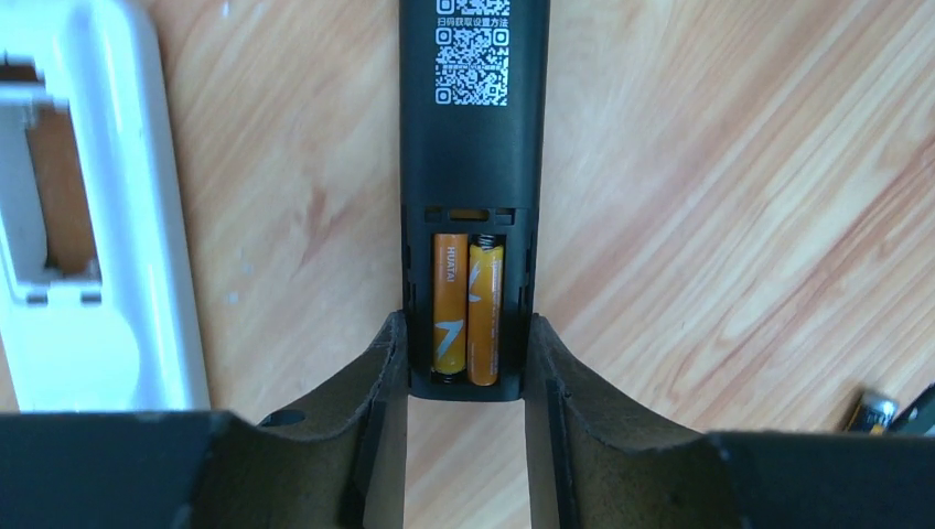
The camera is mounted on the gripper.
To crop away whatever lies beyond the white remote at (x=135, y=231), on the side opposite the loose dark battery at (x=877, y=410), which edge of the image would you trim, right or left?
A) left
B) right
A
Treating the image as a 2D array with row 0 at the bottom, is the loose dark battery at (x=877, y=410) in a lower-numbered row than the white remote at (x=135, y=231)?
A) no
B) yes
B
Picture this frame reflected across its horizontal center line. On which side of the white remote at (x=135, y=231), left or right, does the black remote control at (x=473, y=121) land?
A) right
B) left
A
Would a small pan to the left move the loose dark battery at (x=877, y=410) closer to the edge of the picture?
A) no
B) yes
B
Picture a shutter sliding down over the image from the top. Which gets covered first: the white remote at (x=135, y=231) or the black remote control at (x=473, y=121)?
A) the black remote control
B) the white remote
A
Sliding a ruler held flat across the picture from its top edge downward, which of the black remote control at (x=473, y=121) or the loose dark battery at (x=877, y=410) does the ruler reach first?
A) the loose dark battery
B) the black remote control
B
